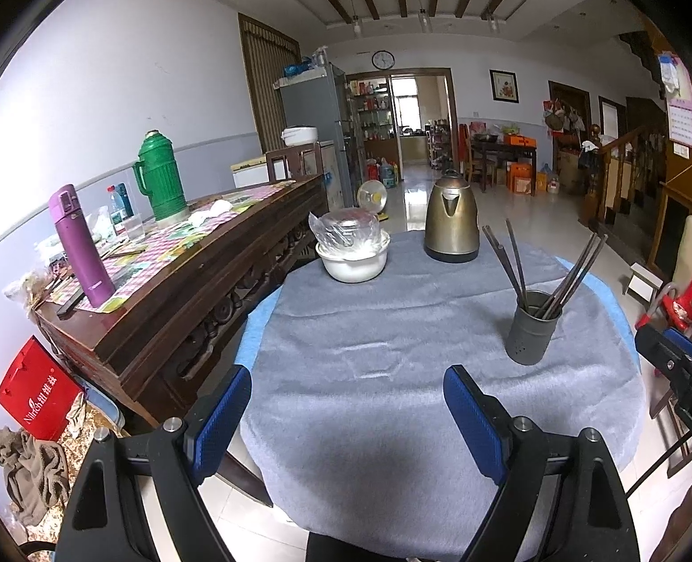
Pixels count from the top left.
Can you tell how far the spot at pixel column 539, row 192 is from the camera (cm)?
About 341.9 centimetres.
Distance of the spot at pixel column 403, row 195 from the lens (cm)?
The spot at pixel column 403, row 195 sits about 358.0 centimetres away.
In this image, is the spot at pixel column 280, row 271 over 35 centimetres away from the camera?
yes
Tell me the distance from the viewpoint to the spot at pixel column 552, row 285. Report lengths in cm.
Maybe 52.8 centimetres.
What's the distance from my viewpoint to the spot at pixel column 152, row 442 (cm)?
Estimated at 5.9 centimetres.
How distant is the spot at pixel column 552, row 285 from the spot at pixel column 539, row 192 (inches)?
~163.3 inches
